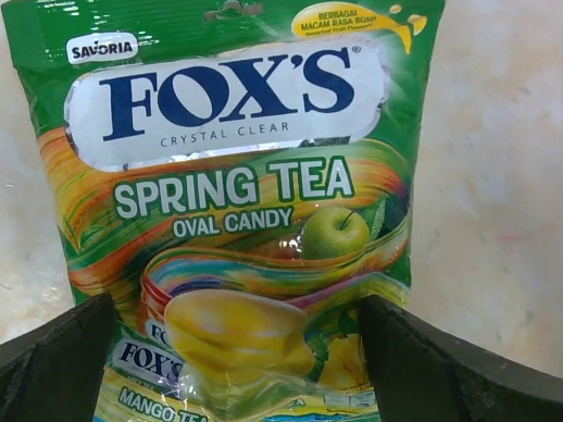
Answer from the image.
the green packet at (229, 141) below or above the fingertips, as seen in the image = above
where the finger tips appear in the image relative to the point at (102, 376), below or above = above
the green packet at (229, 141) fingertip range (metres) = 0.058
